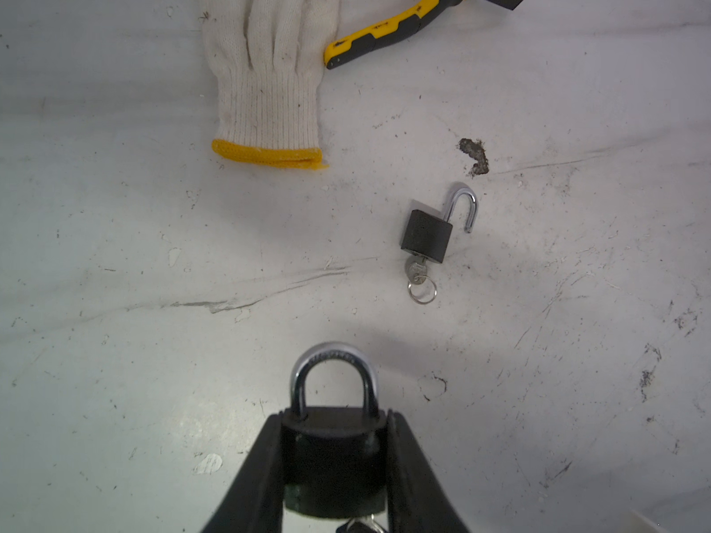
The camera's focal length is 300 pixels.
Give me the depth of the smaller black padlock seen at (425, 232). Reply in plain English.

216 mm from the camera.

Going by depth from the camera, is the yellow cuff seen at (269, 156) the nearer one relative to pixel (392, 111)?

Yes.

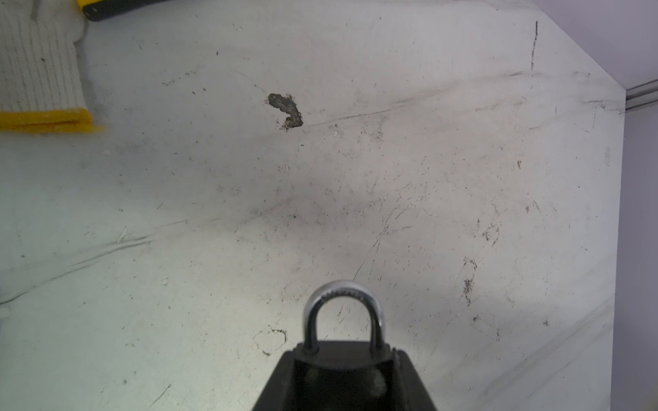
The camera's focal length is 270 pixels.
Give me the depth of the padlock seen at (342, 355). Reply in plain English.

87 mm from the camera.

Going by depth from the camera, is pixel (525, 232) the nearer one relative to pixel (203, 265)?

No.

